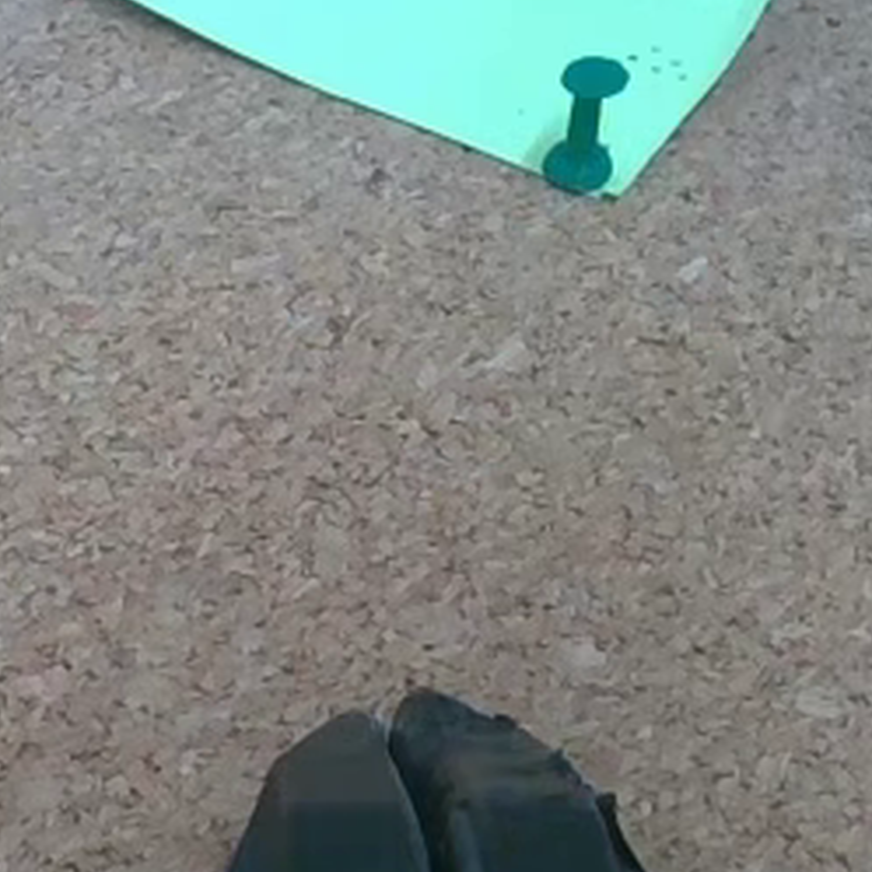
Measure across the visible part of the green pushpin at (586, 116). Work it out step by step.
True size ~ 1.6 cm
Opposite edges: (573, 191), (598, 57)
Apparent size = sqrt((598 - 573)**2 + (191 - 57)**2) = 136 px
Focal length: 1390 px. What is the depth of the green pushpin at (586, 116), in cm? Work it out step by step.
Depth = focal length * true size / apparent size = 1390 * 1.6 / 136 = 16.4 cm
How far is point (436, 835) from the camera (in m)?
0.081
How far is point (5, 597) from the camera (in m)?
0.116
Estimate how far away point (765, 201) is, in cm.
15.3
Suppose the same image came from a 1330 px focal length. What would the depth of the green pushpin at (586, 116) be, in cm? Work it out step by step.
Depth = focal length * true size / apparent size = 1330 * 1.6 / 136 = 15.6 cm
